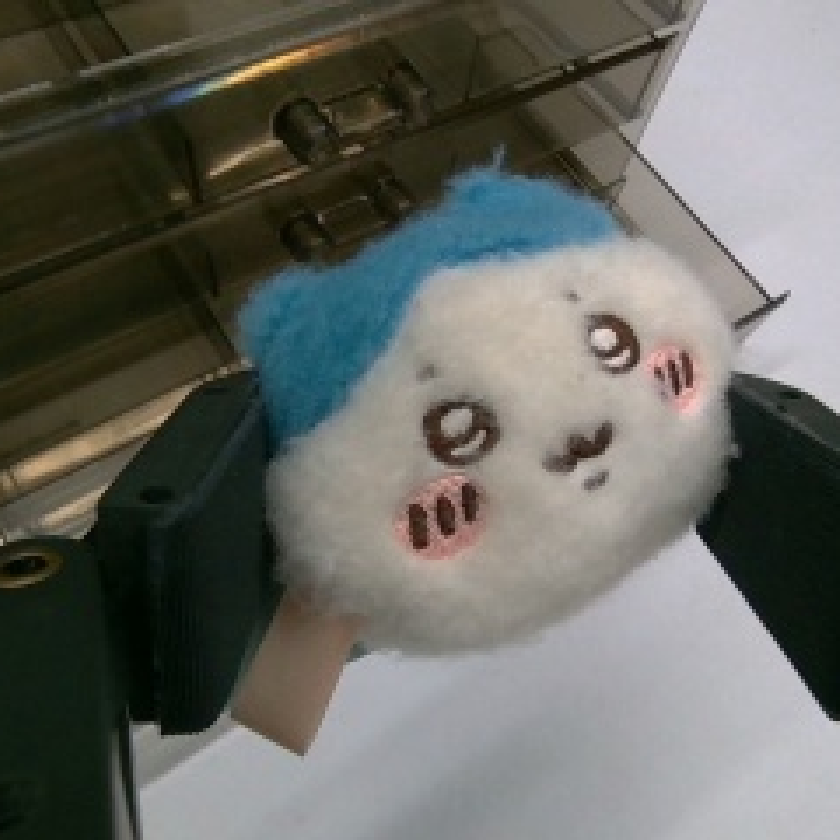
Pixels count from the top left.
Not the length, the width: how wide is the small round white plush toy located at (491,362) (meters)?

0.058

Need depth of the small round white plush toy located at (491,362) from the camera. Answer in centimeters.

8.3

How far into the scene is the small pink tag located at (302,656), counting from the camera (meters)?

0.089

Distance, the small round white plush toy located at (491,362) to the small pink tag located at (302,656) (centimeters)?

4.1

